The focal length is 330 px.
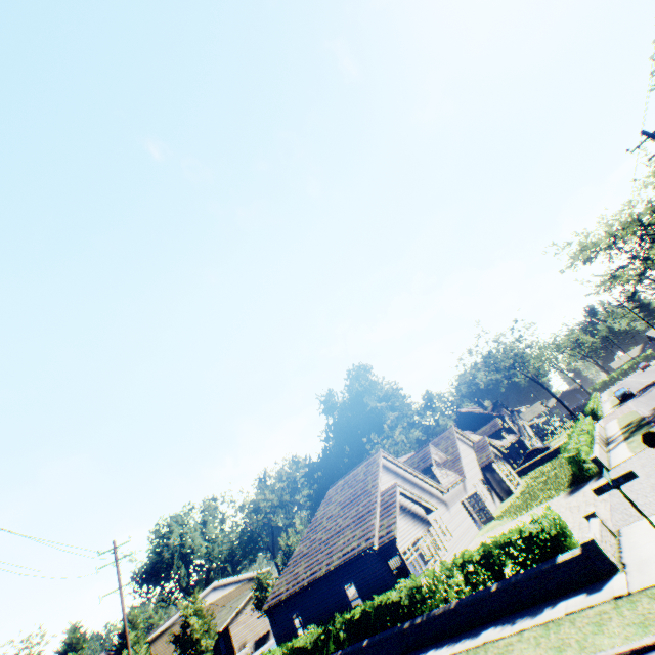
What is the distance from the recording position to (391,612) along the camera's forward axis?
44.4ft

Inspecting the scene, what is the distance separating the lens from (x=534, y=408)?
77.5 meters

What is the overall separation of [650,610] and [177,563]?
7889 centimetres

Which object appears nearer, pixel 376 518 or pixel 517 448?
pixel 376 518

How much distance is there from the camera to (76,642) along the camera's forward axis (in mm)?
47000

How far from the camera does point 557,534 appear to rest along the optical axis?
10516 millimetres

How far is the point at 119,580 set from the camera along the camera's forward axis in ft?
73.6

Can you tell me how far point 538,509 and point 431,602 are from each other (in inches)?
472

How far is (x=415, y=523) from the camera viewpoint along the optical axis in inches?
745

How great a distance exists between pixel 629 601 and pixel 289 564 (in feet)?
66.1

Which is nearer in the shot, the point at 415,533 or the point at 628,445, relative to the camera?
the point at 415,533

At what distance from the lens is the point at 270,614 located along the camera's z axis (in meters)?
21.0

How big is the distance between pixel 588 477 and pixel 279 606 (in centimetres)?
2092

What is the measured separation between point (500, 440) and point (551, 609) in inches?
1569

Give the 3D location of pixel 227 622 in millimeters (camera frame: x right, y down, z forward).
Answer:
(-12511, 37020, 41062)

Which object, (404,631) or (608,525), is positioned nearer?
(608,525)

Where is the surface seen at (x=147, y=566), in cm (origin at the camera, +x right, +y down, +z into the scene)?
(-3969, 5281, 7238)

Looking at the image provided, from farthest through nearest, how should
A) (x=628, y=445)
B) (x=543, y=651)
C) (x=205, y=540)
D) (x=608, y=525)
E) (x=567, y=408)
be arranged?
(x=205, y=540) > (x=567, y=408) > (x=628, y=445) > (x=608, y=525) > (x=543, y=651)

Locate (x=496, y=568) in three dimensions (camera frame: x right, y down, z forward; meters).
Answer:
(5.93, 8.44, 11.47)

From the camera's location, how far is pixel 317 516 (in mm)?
23734

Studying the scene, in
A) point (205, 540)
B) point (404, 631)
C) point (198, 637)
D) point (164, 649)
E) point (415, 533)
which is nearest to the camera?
point (404, 631)

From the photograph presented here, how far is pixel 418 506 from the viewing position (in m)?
20.2

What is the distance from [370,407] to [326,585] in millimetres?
57533
